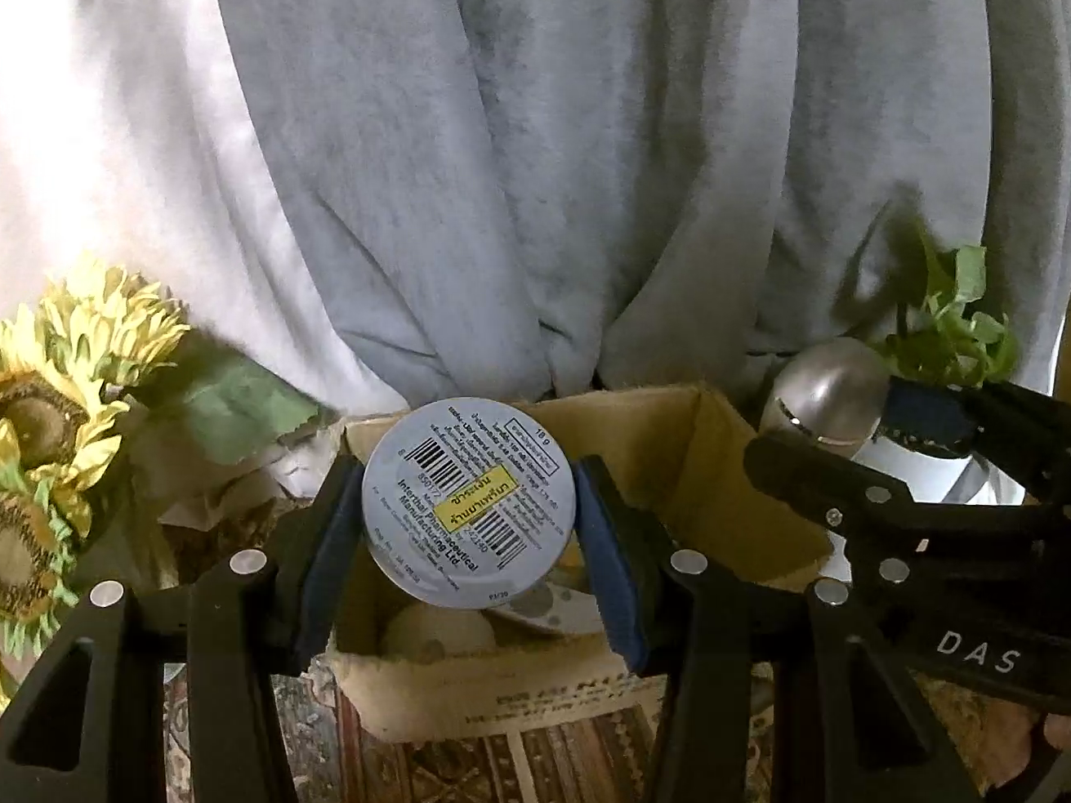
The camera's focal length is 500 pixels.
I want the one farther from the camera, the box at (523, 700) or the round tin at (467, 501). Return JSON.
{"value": "box"}
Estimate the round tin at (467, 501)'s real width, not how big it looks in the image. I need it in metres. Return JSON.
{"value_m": 0.046}
